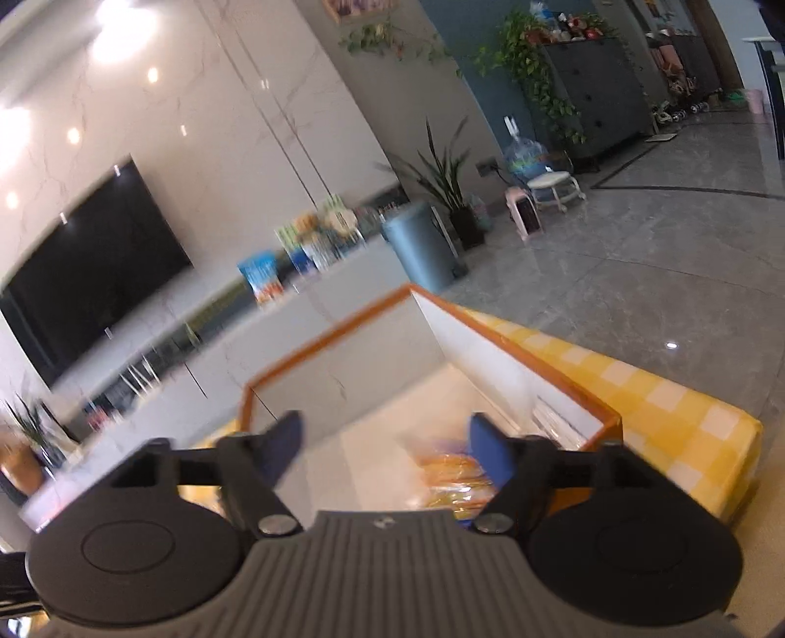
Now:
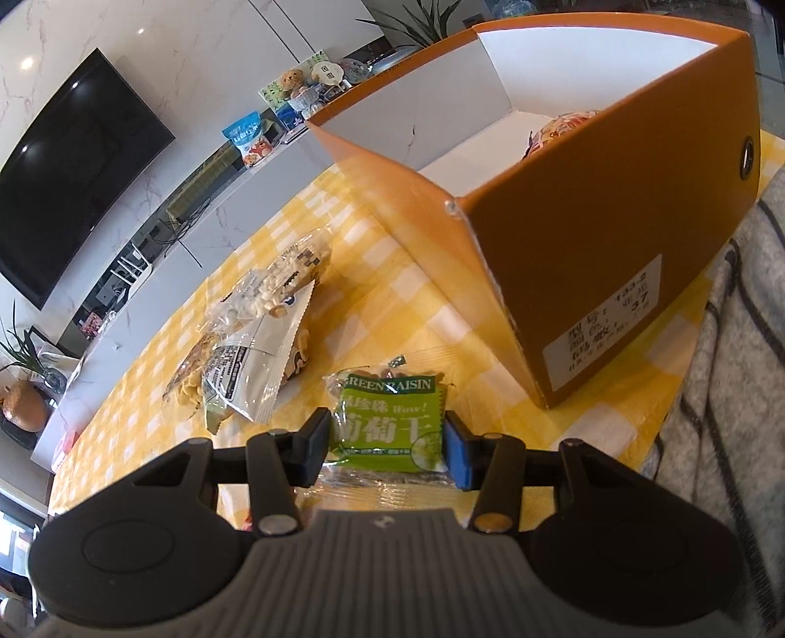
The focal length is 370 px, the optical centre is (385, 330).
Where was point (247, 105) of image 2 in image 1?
[263, 242]
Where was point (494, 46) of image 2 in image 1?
[428, 311]
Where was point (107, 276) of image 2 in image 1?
[117, 378]
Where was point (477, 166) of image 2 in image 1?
[393, 442]
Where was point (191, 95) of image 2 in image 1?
[212, 224]
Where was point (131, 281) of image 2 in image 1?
[138, 389]
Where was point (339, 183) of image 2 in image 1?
hidden
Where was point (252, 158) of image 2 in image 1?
[263, 298]
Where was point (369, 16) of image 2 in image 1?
[386, 161]
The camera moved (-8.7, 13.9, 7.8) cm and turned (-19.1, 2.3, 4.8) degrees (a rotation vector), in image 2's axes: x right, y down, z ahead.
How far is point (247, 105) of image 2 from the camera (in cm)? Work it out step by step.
Same point in image 1: (263, 242)
Lens distortion: too large to triangulate
Depth ≈ 143.8 cm
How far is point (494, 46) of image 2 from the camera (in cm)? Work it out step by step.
Same point in image 1: (428, 311)
Lens distortion: too large to triangulate
Depth ≈ 27.7 cm
